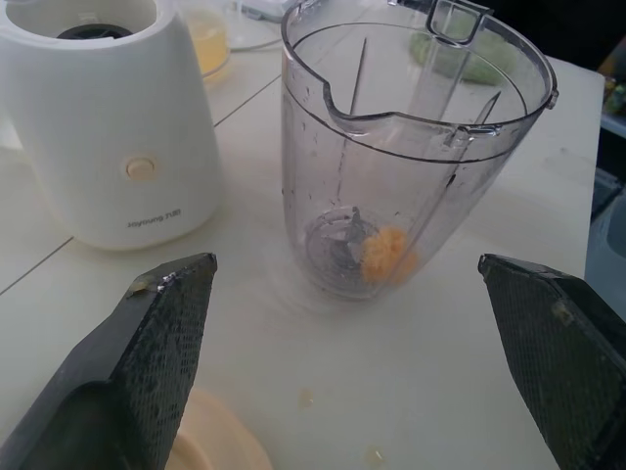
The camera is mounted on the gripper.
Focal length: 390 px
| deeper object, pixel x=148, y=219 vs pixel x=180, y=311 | pixel x=148, y=219 |
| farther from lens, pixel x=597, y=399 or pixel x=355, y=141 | pixel x=355, y=141 |
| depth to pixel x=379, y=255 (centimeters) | 23.3 |
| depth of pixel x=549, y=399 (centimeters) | 7.2 |
